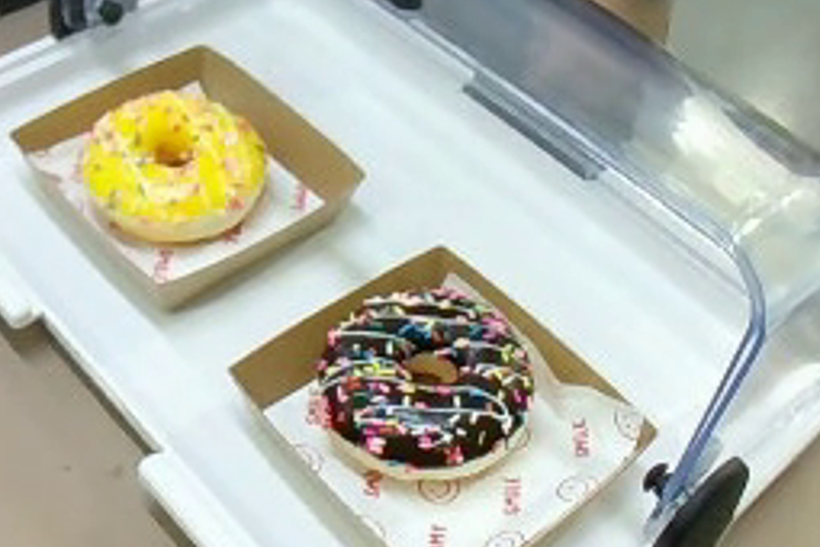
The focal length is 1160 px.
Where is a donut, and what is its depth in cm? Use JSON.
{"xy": [172, 165], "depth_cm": 60.4}
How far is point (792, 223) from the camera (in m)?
0.37
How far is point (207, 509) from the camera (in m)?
0.46
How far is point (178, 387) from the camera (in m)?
0.53
